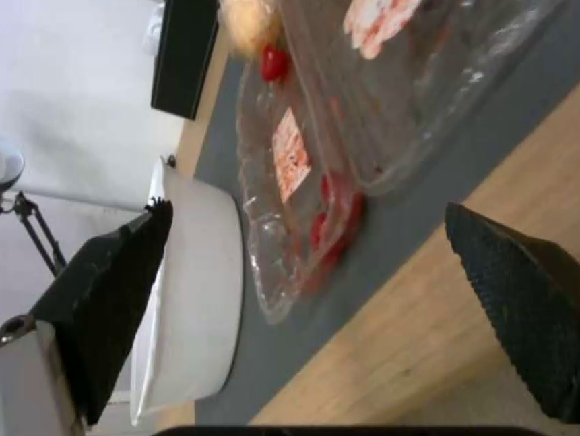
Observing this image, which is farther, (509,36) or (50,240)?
(50,240)

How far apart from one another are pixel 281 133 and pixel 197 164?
0.401 metres

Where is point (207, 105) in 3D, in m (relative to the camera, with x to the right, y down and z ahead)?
(-0.156, -0.160, 0.614)

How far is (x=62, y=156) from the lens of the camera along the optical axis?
0.890 m

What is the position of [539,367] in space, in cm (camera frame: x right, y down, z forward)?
(6.1, 2.7, 8.1)

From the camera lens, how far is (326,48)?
24.2 cm

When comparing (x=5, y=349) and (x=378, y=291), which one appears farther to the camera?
(x=378, y=291)

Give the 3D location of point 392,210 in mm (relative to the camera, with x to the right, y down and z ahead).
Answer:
(58, -3, 188)

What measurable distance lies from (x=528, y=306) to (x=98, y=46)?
34.14 inches

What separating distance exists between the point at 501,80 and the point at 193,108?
662 millimetres

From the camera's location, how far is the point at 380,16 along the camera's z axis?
0.197 m

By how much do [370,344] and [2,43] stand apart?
0.891 m

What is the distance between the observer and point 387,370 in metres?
0.186

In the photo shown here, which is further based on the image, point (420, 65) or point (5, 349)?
point (420, 65)

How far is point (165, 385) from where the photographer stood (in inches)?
12.80

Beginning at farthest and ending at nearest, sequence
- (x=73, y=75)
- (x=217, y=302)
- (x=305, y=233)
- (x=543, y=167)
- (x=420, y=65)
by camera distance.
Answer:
(x=73, y=75)
(x=217, y=302)
(x=305, y=233)
(x=420, y=65)
(x=543, y=167)

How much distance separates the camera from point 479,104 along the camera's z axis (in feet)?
0.485

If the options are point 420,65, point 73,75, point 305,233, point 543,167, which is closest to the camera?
point 543,167

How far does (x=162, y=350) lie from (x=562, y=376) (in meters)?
0.294

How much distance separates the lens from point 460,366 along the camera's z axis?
0.148 m

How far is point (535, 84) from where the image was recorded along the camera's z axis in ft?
0.425

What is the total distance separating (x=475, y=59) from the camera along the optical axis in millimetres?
151

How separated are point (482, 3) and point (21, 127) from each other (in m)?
1.022
